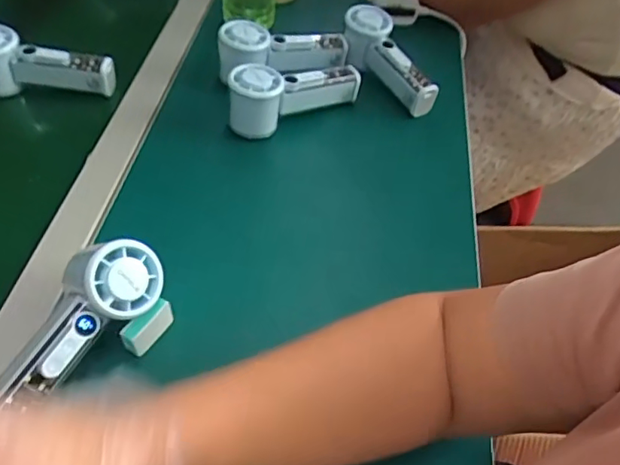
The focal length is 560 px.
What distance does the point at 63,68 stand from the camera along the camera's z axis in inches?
23.76

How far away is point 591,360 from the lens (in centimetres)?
27.1

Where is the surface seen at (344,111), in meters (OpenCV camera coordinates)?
(0.039, -0.137, 0.633)

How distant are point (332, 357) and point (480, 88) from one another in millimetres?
702

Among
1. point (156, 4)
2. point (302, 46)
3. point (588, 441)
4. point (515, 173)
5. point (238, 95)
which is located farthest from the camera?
point (515, 173)

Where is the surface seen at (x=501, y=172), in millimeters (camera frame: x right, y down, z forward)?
(328, -102, 949)

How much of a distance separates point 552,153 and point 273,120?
1.851ft

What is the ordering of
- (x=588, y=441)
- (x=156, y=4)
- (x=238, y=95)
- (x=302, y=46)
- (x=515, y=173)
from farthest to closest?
(x=515, y=173), (x=156, y=4), (x=302, y=46), (x=238, y=95), (x=588, y=441)

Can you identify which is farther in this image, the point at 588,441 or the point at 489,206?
the point at 489,206

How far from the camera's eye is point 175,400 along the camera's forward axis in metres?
0.274

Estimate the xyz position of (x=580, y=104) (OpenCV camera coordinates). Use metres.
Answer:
(0.418, -0.197, 0.854)

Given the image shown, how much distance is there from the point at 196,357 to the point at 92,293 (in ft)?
1.323

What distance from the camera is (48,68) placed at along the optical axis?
0.604m

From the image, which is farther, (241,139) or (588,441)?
(241,139)

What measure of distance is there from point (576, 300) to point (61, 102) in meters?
0.591

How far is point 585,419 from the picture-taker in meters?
0.274

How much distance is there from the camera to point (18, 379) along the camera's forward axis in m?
0.369

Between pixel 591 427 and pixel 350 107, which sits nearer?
pixel 591 427

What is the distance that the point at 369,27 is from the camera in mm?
646

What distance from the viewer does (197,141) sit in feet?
1.967

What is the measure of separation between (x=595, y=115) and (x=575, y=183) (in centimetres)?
31.6

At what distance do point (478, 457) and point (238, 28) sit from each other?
1.554 ft

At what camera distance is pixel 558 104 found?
857 millimetres
